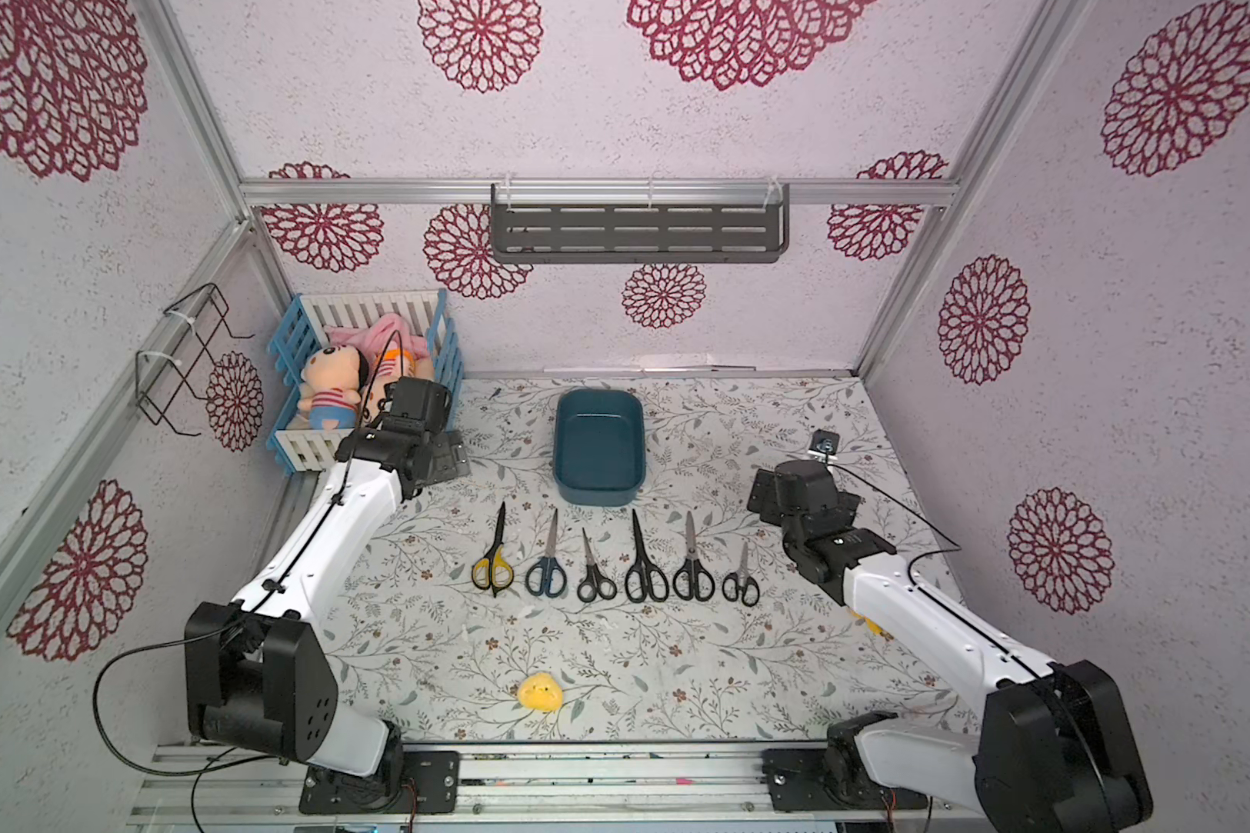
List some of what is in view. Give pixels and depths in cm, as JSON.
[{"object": "large black scissors", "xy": [646, 581], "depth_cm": 93.5}, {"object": "blue handled scissors", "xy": [547, 576], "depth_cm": 94.7}, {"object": "black handled steel scissors", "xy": [692, 579], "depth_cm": 93.7}, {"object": "yellow black handled scissors", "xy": [493, 572], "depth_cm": 95.0}, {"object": "small grey handled scissors", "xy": [607, 588], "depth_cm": 93.1}, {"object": "small black handled scissors", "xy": [736, 584], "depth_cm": 93.5}]
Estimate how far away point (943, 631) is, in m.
0.497
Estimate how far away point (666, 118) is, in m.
0.893
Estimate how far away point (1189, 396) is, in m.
0.624
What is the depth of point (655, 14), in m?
0.786
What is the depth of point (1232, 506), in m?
0.587
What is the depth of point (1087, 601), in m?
0.751
